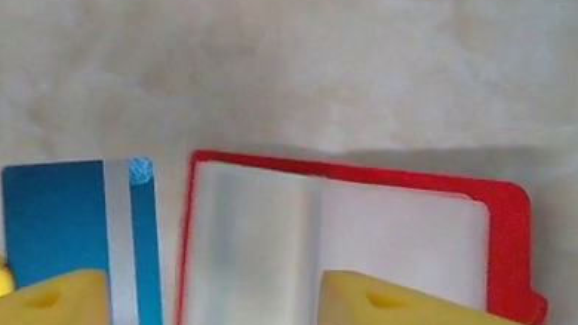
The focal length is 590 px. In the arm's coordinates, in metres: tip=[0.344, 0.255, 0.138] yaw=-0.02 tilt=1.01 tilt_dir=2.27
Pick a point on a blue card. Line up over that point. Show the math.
Blue card: at (74, 214)
Going straight down, the gripper lands at: (491, 261)
Offset right in the picture ≈ -0.110 m
Offset up in the picture ≈ 0.014 m
Picture right, in the arm's axes = (cos(yaw), sin(yaw)) = (cos(-0.02), sin(-0.02)) = (1.000, -0.020)
Picture up, in the arm's axes = (-sin(yaw), cos(yaw)) = (0.020, 1.000)
Move = offset right · picture right + offset up · picture up = -0.110 · (1.000, -0.020) + 0.014 · (0.020, 1.000) = (-0.110, 0.016) m
Goal = tip + move = (0.344, 0.255) + (-0.110, 0.016) = (0.234, 0.271) m
Distance to move = √((-0.110)² + 0.016²) = 0.111 m
Already lined up (within 0.02 m)? 0.111 ≥ 0.02, so no
